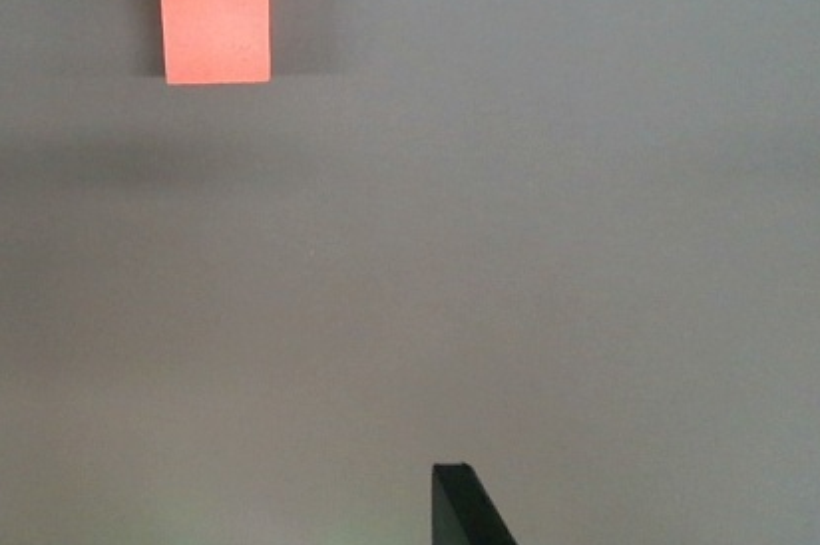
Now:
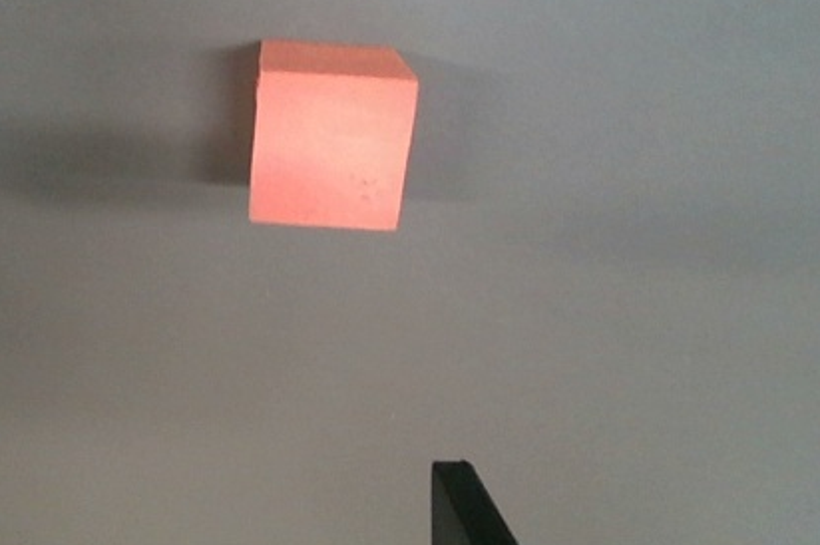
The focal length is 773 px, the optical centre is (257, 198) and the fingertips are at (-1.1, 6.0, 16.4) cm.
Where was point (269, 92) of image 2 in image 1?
out of view
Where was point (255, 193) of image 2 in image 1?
[169, 66]
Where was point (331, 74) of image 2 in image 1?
out of view
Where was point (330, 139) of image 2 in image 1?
[214, 20]
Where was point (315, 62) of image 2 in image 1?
out of view
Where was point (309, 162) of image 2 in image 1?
[202, 38]
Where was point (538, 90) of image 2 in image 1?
out of view
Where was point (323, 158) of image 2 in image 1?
[211, 34]
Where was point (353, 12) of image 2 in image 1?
out of view
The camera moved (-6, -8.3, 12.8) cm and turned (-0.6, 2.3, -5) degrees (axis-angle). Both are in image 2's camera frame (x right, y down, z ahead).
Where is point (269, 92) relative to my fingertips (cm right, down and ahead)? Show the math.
Same point in image 1: out of view, so can't triangulate
Depth ~ 28.8 cm
Right of the camera = (x - centre x) * depth / focal length = (269 - 257) * 28.8 / 773 = 0.4 cm
Down from the camera = (y - centre y) * depth / focal length = (92 - 198) * 28.8 / 773 = -3.9 cm
From the fingertips = (right, down, depth) - fingertips = (0.4, -3.9, 28.8) - (-1.1, 6.0, 16.4) = (1.5, -9.9, 12.4) cm
Would the fingertips close on that exact spot? no
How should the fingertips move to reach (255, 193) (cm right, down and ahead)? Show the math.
Same point in image 1: (169, 66)
Lens distortion: small
Without the rotation = (169, 66) rotated by (0.6, -2.3, 5) degrees = (150, 48)
Disparity in y = 48 - 193 = -145 px
Pixels from centre = 48 - 198 = -150 px
Depth = (focal length * move down - pixels from centre * move ahead) / disparity = (773 * (-8.3) - (-150) * 12.8) / (-145) = (-6415.9 - (-1920)) / (-145) = -4495.9 / (-145) = 31.0 cm
Right of the camera = (x - centre x) * depth / focal length = (255 - 257) * 31.0 / 773 = -0.1 cm
Down from the camera = (y - centre y) * depth / focal length = (193 - 198) * 31.0 / 773 = -0.2 cm
From the fingertips = (right, down, depth) - fingertips = (-0.1, -0.2, 31.0) - (-1.1, 6.0, 16.4) = (1.0, -6.2, 14.6) cm
Would the fingertips close on that exact spot? no
